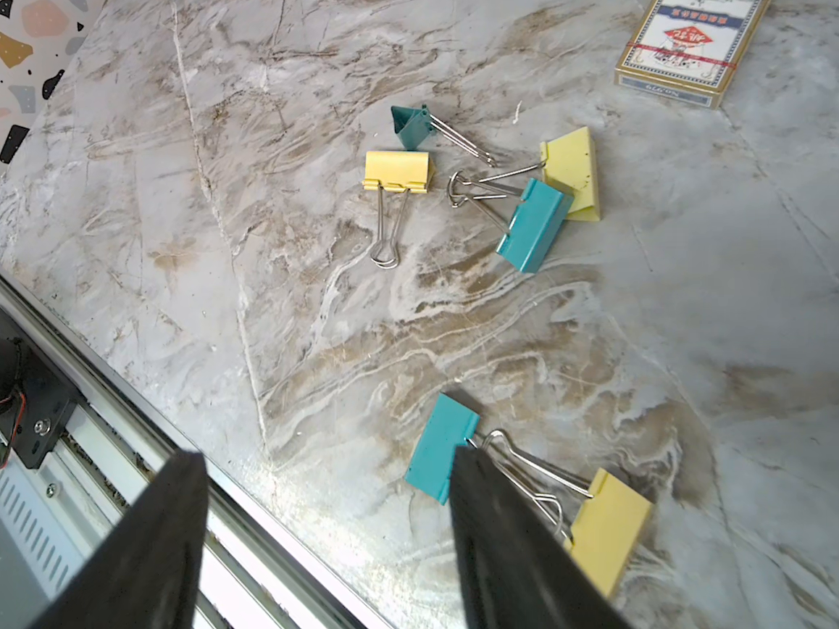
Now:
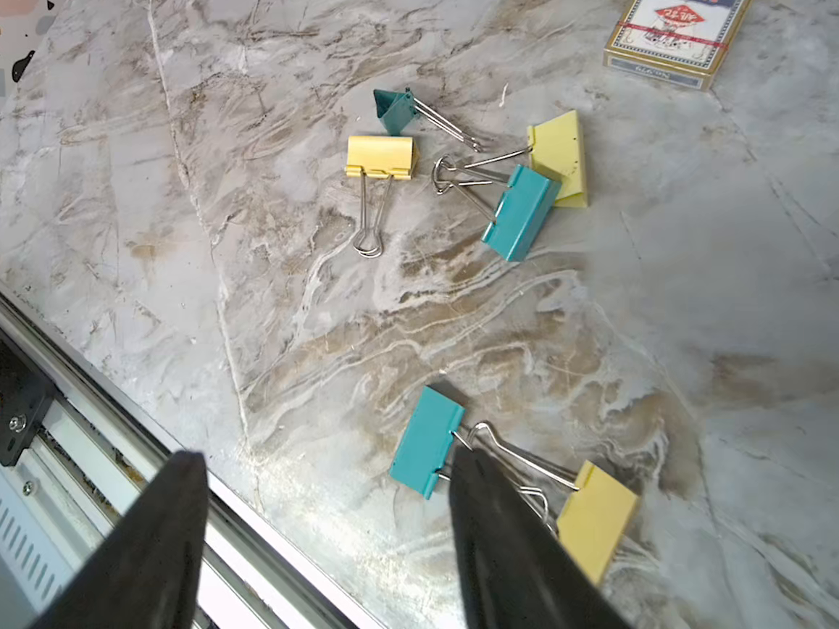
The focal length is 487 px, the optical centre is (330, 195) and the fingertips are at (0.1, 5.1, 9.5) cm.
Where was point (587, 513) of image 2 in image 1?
[600, 520]
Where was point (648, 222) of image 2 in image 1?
[659, 236]
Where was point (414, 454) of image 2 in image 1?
[429, 461]
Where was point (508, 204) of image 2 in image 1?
[521, 217]
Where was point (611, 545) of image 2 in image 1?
[624, 553]
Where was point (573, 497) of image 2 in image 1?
[587, 504]
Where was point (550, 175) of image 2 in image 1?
[562, 189]
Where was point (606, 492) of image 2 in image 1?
[620, 499]
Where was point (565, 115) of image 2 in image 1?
[577, 131]
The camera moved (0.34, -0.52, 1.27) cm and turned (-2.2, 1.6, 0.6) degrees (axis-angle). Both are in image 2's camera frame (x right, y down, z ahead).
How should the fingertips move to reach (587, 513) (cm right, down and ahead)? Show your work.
Same point in image 1: (600, 520)
Lens distortion: small
With the camera's turn undone = (600, 520) rotated by (2.2, -1.6, -0.6) degrees = (579, 487)
Parallax in y = 487 - 513 = -26 px
Pixels from centre = 487 - 195 = 292 px
Depth = (focal length * move down - pixels from centre * move ahead) / parallax = (487 * (-0.52) - 292 * 1.27) / (-26) = (-253.24 - 370.84) / (-26) = -624.08 / (-26) = 24.0 cm
Right of the camera ~ 12.7 cm
Down from the camera ~ 14.6 cm
From the fingertips = (right, down, depth) - fingertips = (12.7, 14.6, 24.0) - (0.1, 5.1, 9.5) = (12.6, 9.5, 14.5) cm
Between the fingers? no
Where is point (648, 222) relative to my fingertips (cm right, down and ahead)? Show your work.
Same point in image 1: (659, 236)
Lens distortion: small
With the camera's turn undone = (659, 236) rotated by (2.2, -1.6, -0.6) degrees = (639, 213)
Parallax in x = 639 - 648 = -9 px, too small to triangulate
Depth ~ 27.7 cm
Right of the camera = (x - centre x) * depth / focal length = (648 - 330) * 27.7 / 487 = 18.1 cm
Down from the camera = (y - centre y) * depth / focal length = (222 - 195) * 27.7 / 487 = 1.5 cm
From the fingertips = (right, down, depth) - fingertips = (18.1, 1.5, 27.7) - (0.1, 5.1, 9.5) = (18.0, -3.6, 18.2) cm
Between the fingers? no
